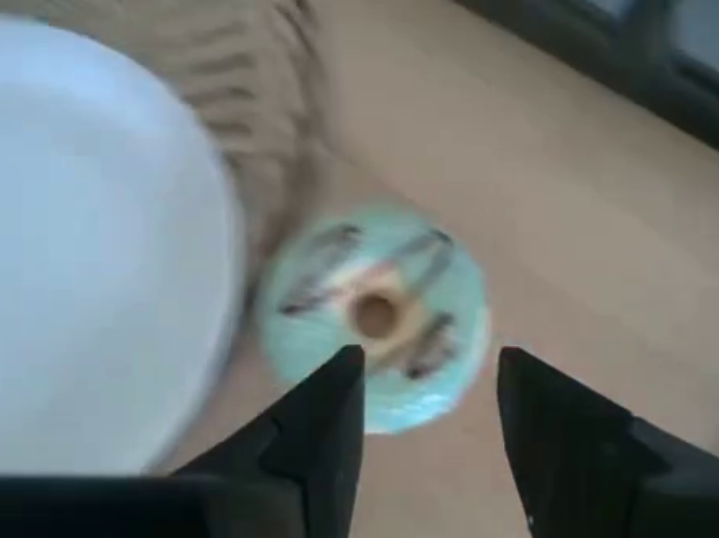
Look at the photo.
Operator: Is the axis the gripper points along more than 10 millimetres away from the green iced donut?
Robot: Yes.
Operator: Would a leftward move of the gripper carry it away from the white plate at (30, 259)?
Robot: No.
